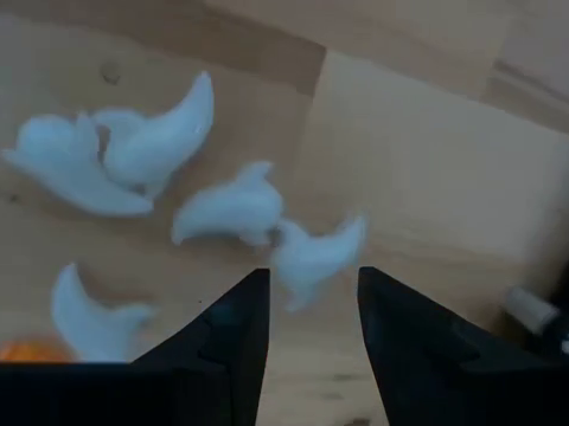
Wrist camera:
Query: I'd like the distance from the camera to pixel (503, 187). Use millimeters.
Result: 122 mm
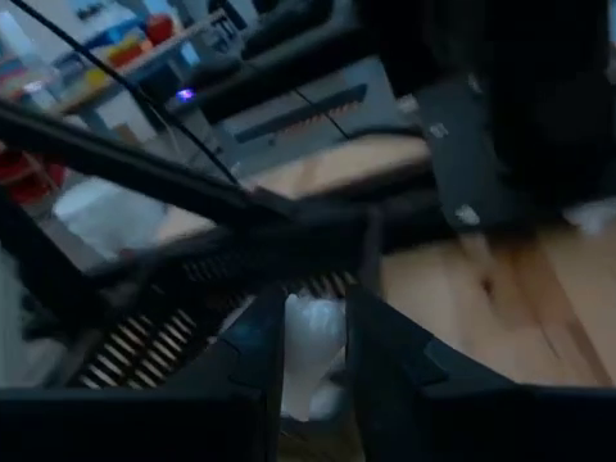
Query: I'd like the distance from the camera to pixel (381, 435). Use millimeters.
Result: 78 mm
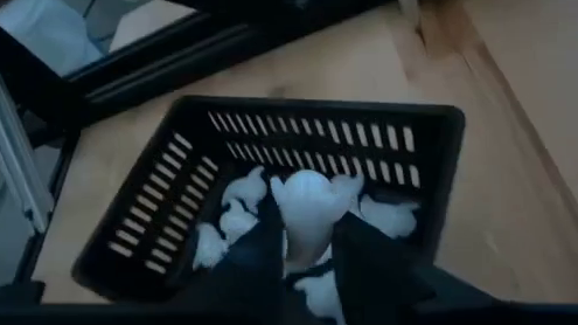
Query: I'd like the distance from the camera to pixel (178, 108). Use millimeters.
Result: 210 mm
